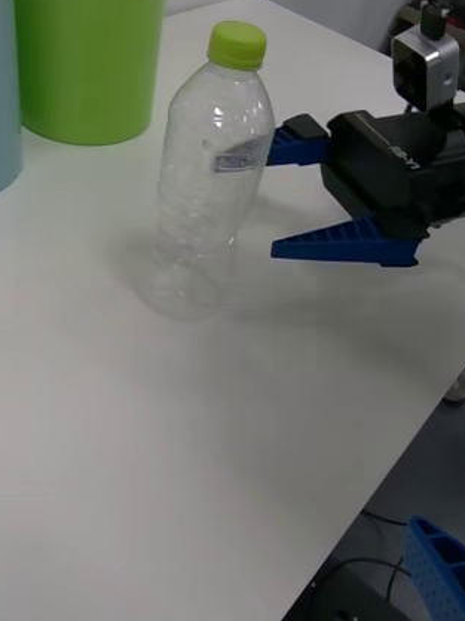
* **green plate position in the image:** Green plate not visible.
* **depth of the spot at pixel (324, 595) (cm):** 95.3
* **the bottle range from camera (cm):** 36.7
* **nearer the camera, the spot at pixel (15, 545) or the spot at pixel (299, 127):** spot at pixel (15, 545)
